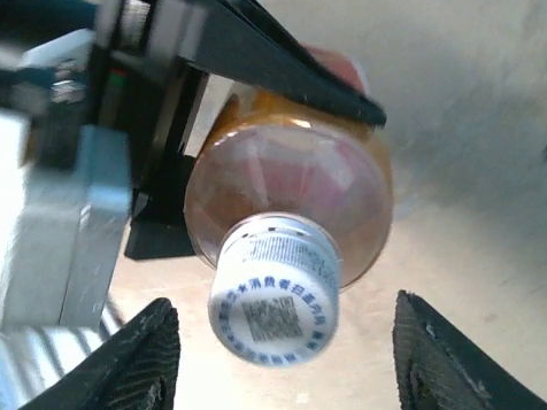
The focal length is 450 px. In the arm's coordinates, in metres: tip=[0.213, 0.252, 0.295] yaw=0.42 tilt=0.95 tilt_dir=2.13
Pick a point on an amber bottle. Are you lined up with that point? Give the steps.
Amber bottle: pixel (291, 180)
Going straight down, the gripper lands at: (287, 320)
Error right in the image ≈ -0.002 m
Error up in the image ≈ 0.042 m
Image right, in the arm's axes = (cos(yaw), sin(yaw)) = (cos(0.42), sin(0.42)) = (0.913, 0.408)
Image up, in the arm's axes = (-sin(yaw), cos(yaw)) = (-0.408, 0.913)
Move = error right * image right + error up * image up = -0.002 * (0.913, 0.408) + 0.042 * (-0.408, 0.913) = (-0.019, 0.038) m
Goal = tip + move = (0.213, 0.252) + (-0.019, 0.038) = (0.194, 0.290) m
Length of the move = sqrt((-0.019)^2 + 0.038^2) = 0.042 m
Lined up (within 0.02 m)? 0.042 >= 0.02, so no
